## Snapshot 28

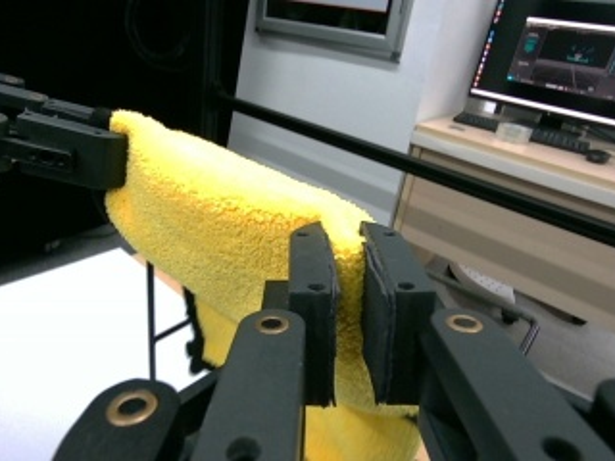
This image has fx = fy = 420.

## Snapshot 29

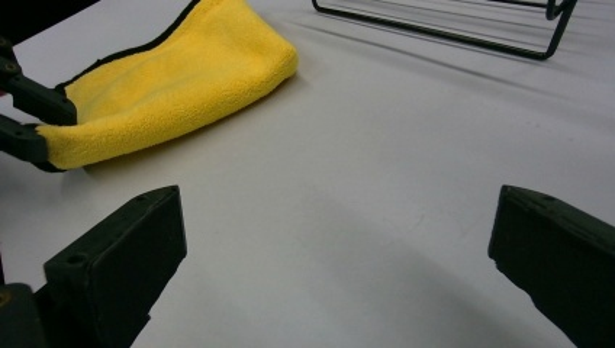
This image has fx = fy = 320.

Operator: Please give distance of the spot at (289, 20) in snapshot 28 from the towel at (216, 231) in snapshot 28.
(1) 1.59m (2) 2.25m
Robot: (1)
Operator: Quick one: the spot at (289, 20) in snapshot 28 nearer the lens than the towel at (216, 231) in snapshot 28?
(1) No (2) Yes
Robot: (1)
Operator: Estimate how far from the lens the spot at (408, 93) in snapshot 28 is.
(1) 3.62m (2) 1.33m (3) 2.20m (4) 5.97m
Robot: (2)
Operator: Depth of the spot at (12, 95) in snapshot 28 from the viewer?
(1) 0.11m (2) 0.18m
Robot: (2)
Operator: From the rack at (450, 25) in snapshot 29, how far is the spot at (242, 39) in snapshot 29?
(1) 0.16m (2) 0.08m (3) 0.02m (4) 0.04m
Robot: (1)
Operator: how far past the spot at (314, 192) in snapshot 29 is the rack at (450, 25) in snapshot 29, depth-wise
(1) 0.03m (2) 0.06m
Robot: (2)
